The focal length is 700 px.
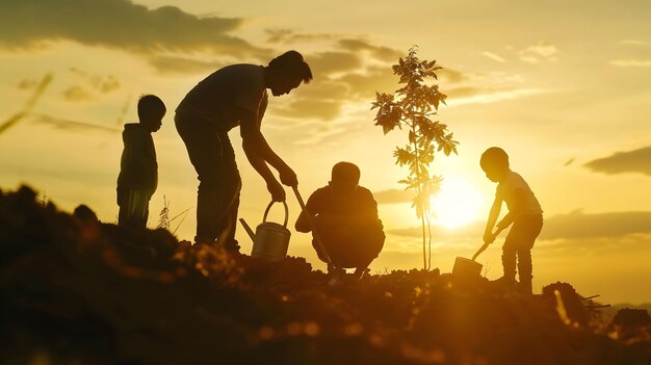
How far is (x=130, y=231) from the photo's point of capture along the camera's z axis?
15.6 feet

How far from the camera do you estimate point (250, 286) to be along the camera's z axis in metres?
4.16

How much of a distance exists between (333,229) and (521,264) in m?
3.11

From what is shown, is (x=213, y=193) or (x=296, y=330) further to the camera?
(x=213, y=193)

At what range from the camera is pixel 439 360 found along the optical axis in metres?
2.97

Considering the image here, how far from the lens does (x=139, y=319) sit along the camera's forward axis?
2725 mm

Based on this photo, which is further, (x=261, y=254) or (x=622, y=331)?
(x=261, y=254)

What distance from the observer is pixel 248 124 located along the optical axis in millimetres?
6586

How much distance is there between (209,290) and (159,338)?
95cm

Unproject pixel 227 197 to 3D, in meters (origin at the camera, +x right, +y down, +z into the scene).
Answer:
(-0.95, 0.14, 6.80)

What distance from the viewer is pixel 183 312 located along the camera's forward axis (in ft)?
9.71

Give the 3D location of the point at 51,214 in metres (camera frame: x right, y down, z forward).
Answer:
(-1.34, 0.16, 3.42)

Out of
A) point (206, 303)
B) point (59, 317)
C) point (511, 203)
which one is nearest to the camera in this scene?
point (59, 317)

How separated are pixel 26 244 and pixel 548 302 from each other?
6.50m

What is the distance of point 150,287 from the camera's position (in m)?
3.11

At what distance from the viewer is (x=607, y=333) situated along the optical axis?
4355 millimetres

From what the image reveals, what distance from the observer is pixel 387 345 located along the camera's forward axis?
3.03m

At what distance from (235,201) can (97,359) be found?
4.50 metres

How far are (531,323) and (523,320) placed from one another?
9cm

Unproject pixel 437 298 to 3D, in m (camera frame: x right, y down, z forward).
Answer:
(0.70, 0.73, 4.37)

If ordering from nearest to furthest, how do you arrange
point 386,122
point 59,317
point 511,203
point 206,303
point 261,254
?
point 59,317
point 206,303
point 261,254
point 511,203
point 386,122

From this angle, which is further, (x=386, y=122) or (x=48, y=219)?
(x=386, y=122)

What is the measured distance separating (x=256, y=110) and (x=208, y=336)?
404cm
